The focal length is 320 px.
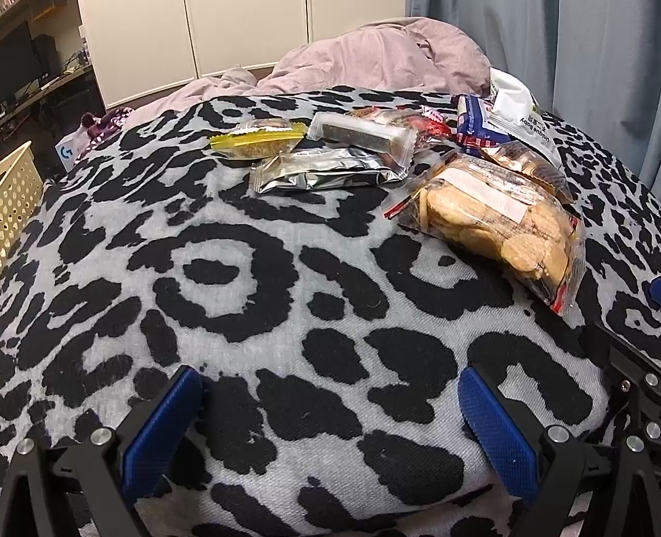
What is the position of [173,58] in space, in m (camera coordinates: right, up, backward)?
(-0.615, 0.837, -0.931)

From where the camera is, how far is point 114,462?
2.13 inches

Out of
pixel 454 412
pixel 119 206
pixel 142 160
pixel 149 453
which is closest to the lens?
pixel 149 453

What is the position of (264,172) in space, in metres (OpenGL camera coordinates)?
(-0.042, 0.061, -0.193)

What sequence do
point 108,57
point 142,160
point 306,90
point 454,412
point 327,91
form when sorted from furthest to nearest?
1. point 108,57
2. point 306,90
3. point 327,91
4. point 142,160
5. point 454,412

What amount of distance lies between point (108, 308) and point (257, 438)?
0.10 meters

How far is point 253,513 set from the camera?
8.0 cm

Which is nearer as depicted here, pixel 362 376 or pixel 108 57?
pixel 362 376

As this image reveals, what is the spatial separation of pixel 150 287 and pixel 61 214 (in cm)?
14.8

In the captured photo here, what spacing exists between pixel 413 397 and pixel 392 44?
2.887 ft

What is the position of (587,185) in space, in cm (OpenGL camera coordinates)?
(24.0, 8.0, -21.6)

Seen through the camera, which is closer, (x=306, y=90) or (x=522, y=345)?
(x=522, y=345)

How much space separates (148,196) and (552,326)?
0.855 feet

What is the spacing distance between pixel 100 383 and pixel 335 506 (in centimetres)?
11.3

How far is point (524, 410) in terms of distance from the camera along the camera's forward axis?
0.07 meters

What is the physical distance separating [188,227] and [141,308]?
57mm

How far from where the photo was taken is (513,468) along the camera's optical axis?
61 millimetres

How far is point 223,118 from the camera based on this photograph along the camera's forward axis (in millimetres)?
271

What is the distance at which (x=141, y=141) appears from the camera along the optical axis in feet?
0.86

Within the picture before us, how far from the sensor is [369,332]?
5.08 inches

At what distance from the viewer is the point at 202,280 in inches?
5.75

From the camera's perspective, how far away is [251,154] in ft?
0.65

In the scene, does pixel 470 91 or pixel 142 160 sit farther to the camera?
pixel 470 91
